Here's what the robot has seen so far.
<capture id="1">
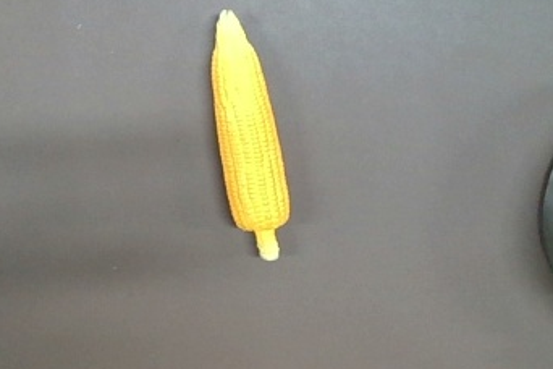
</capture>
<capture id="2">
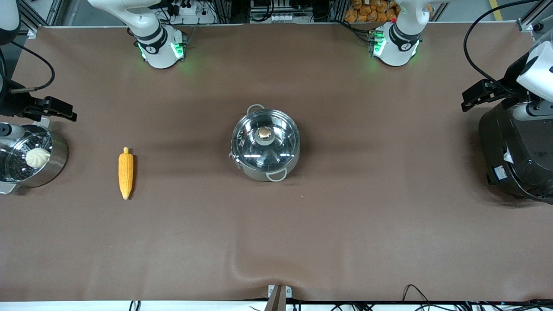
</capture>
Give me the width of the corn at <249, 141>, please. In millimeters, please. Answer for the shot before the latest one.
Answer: 49
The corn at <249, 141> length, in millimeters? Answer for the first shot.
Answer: 209
